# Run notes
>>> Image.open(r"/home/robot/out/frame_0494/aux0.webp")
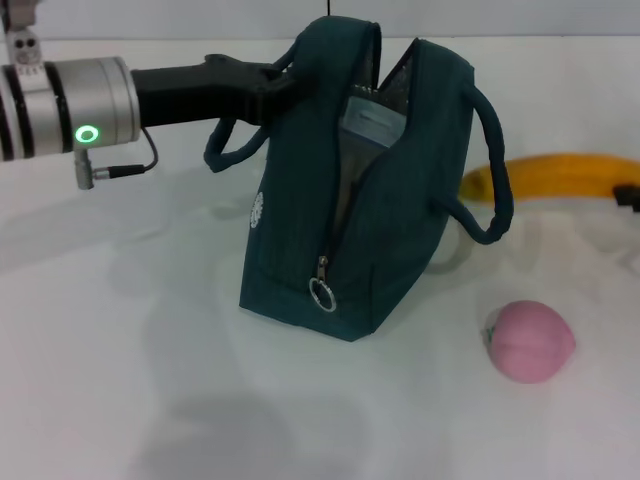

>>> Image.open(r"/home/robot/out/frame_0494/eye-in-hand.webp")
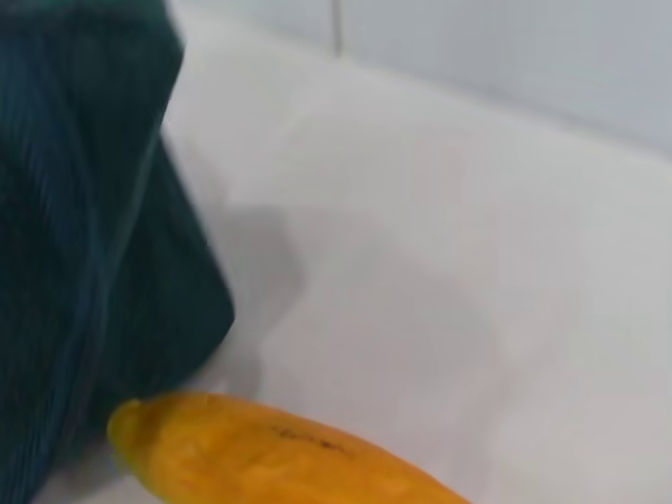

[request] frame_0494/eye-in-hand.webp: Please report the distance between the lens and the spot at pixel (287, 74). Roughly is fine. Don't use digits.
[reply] Forty-six centimetres
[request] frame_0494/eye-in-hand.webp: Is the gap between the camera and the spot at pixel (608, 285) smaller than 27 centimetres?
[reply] No
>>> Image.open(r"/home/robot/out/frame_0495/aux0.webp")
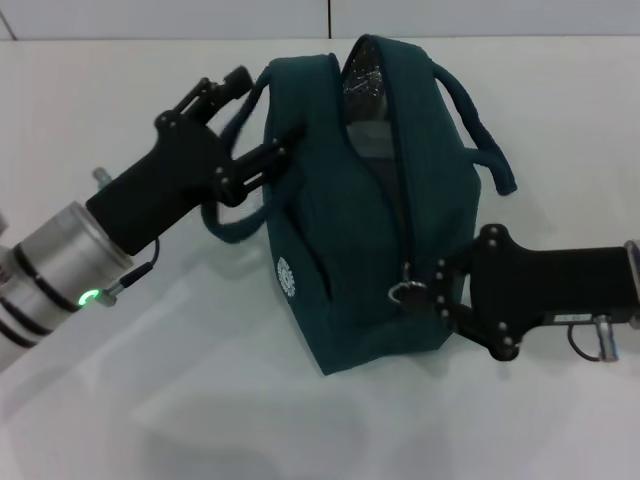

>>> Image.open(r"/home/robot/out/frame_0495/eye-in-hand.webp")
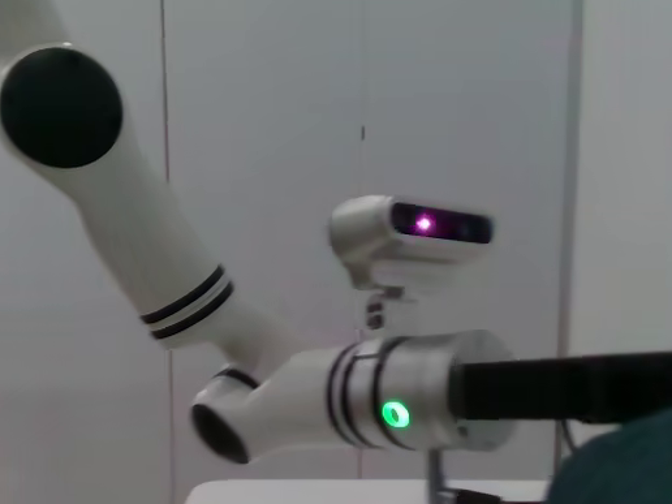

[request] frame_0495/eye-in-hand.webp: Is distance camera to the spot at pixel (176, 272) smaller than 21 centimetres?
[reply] No
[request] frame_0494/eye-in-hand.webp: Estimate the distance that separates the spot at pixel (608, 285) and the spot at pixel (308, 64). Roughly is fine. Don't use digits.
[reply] Twenty-two centimetres
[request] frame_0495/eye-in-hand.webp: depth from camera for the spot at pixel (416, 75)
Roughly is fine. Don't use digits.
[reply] One hundred forty-one centimetres
